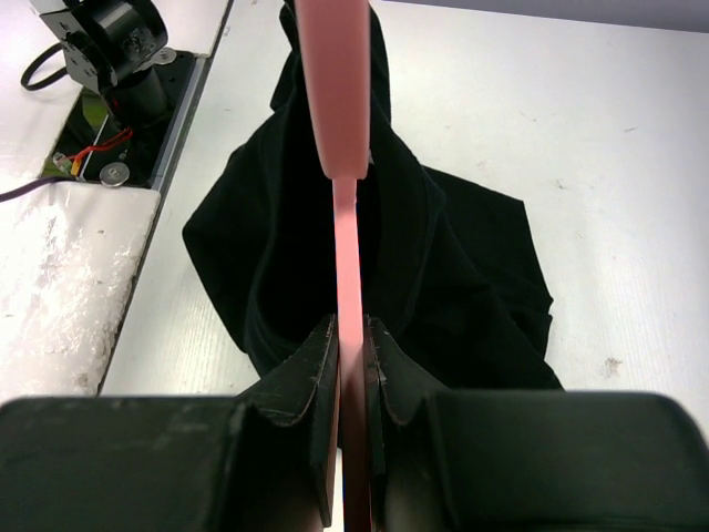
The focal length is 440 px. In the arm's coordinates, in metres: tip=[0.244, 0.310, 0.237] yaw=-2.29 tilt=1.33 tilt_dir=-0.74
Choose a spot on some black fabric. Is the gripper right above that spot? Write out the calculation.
Black fabric: pixel (454, 282)
Where the gripper would land: (350, 325)
Offset right in the picture: about 0.098 m
Offset up in the picture: about 0.104 m
Picture right, in the arm's axes = (cos(yaw), sin(yaw)) = (cos(-2.29), sin(-2.29)) = (-0.659, -0.752)
Picture up, in the arm's axes = (-sin(yaw), cos(yaw)) = (0.752, -0.659)
Move = offset right * picture right + offset up * picture up = 0.098 * (-0.659, -0.752) + 0.104 * (0.752, -0.659) = (0.014, -0.142) m
New position = tip + move = (0.244, 0.310) + (0.014, -0.142) = (0.258, 0.168) m
Length of the move = sqrt(0.014^2 + (-0.142)^2) = 0.143 m
Lined up (within 0.02 m)? 0.143 >= 0.02, so no
